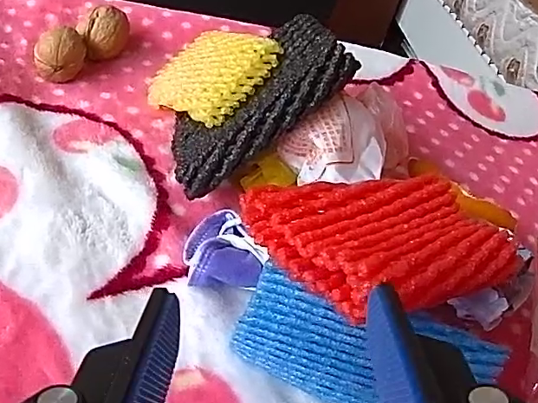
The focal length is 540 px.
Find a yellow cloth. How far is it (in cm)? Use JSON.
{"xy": [205, 81], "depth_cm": 25.5}
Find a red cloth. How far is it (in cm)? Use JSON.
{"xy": [345, 242], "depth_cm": 16.0}
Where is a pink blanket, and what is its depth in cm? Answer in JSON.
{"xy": [17, 214], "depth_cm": 21.9}
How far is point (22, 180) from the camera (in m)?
0.231
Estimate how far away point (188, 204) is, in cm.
25.6
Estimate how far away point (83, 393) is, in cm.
8.3
